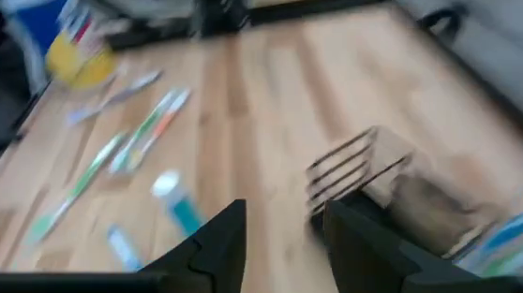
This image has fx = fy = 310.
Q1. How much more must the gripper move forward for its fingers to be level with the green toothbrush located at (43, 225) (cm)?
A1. 22.3cm

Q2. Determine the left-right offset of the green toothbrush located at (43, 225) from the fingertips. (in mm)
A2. 274mm left

